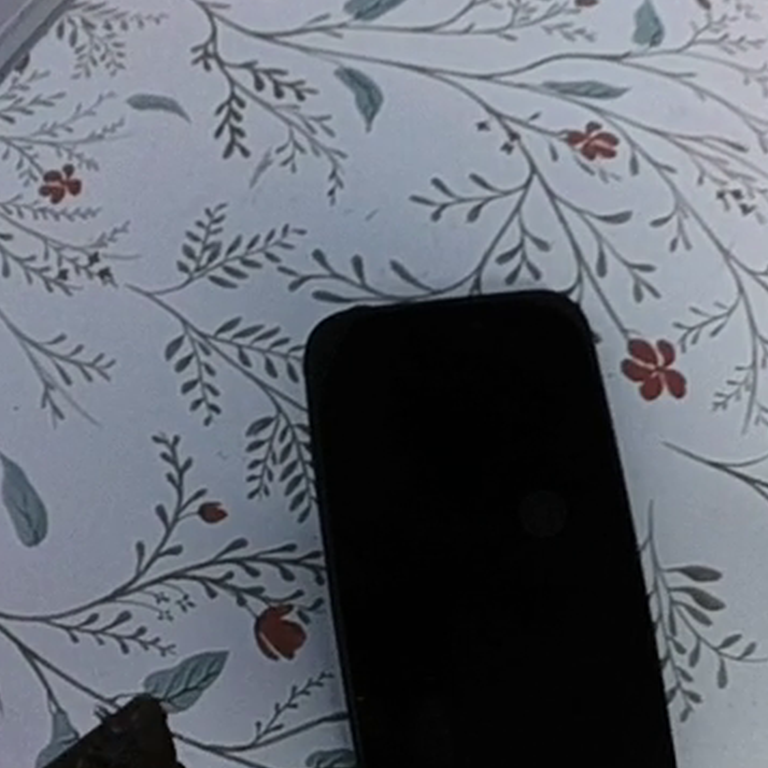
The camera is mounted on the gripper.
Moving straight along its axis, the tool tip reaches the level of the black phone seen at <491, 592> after 0.061 m.
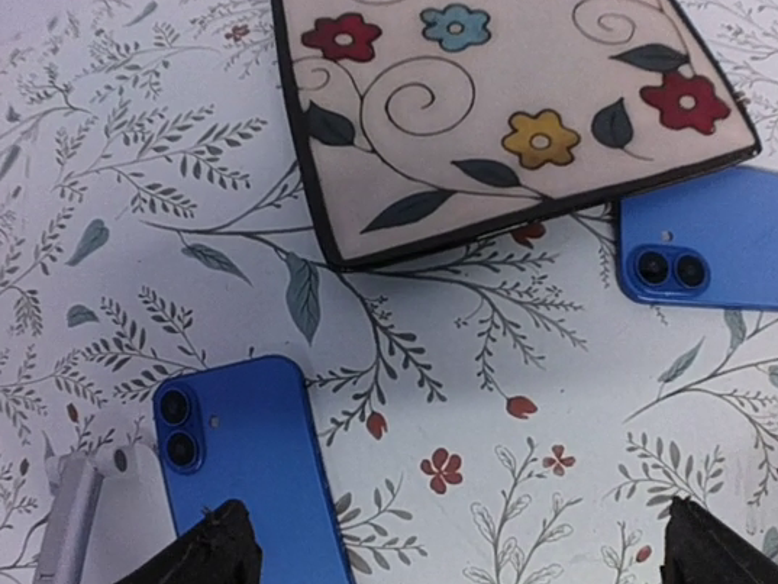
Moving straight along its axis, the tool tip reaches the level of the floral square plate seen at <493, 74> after 0.180 m.
